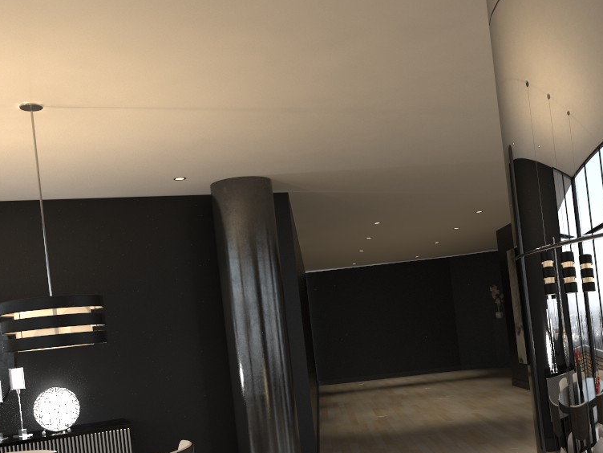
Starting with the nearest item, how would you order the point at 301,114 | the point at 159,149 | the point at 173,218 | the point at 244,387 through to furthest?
the point at 301,114 < the point at 159,149 < the point at 244,387 < the point at 173,218

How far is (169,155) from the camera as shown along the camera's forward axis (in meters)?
5.29

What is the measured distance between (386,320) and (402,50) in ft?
44.2

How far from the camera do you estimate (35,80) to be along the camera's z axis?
3653 millimetres

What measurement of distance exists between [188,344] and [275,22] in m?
3.84

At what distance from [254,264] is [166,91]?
7.83 feet

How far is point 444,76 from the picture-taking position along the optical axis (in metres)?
4.25

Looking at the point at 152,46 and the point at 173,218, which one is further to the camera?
the point at 173,218

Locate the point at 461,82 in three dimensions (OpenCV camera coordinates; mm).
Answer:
(959, -853, 4378)

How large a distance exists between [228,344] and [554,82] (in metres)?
4.98

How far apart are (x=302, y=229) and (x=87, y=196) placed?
3.93 m

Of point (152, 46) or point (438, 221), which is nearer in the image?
point (152, 46)

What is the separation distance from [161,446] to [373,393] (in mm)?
7836

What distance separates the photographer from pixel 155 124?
4552 mm

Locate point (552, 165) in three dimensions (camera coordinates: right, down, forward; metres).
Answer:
(0.53, -0.13, 1.51)

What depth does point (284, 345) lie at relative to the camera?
613cm

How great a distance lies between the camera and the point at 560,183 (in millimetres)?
1486

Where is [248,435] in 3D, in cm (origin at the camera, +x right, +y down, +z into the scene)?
(-46, 179, 594)

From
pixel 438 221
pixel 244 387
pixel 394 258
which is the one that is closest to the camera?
pixel 244 387

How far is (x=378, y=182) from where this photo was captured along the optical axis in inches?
281

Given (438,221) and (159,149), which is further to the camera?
(438,221)

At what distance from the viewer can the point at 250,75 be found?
3.90 meters

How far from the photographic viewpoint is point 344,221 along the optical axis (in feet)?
31.0
